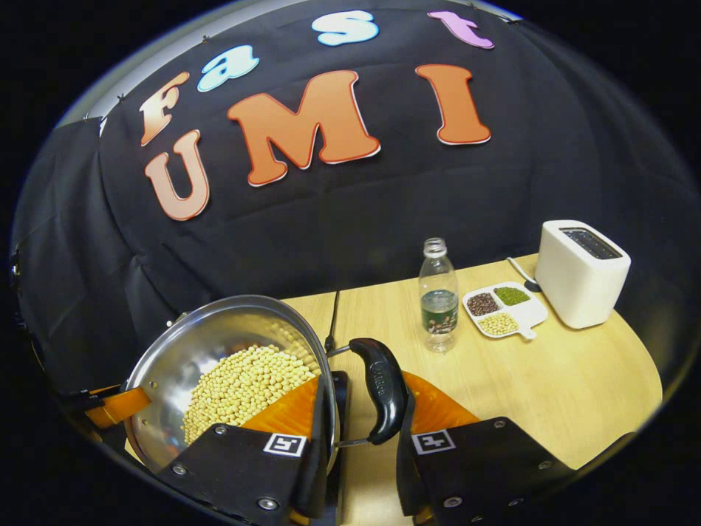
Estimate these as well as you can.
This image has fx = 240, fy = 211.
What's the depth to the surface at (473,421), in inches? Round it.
3 in
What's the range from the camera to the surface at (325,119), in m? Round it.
0.47 m
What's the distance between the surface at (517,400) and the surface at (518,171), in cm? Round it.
63 cm
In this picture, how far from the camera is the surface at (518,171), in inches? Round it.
19 in
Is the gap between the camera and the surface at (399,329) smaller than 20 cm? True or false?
false
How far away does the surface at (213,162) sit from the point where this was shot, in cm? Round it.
51 cm
